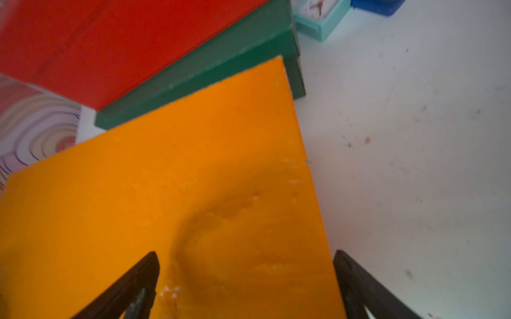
the dark green shoebox at [261, 38] along-axis offset from the fingertips	15 centimetres
sensor-to-small teal clock at [318, 15] distance	27 centimetres
Gripper-view vertical move to the dark green shoebox at [261, 38]	up
Aim at the small teal clock at [318, 15] image vertical direction	up
